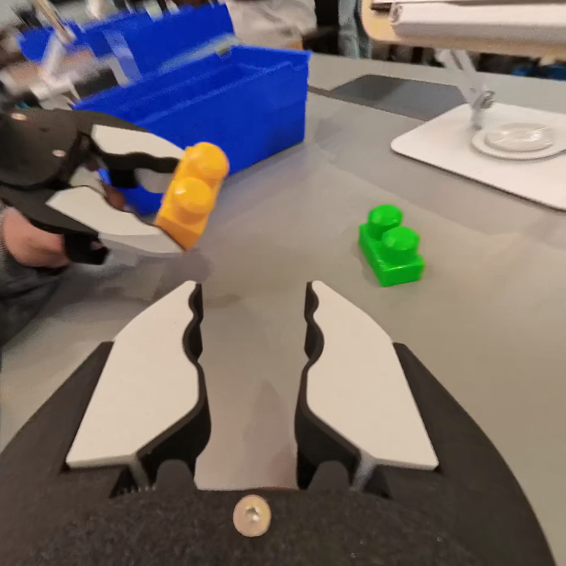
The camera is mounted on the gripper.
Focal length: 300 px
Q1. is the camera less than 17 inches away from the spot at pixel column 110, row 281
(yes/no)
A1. yes

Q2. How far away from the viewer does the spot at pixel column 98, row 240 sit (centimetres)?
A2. I'd estimate 20.5 centimetres.

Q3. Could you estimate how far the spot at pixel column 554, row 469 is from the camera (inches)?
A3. Somewhere near 6.4 inches.

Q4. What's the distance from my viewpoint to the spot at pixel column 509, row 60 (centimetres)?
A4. The spot at pixel column 509, row 60 sits about 180.0 centimetres away.

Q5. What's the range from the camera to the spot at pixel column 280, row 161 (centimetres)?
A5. I'd estimate 44.4 centimetres.

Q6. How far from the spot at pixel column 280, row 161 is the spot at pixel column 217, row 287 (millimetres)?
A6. Somewhere around 244 millimetres.

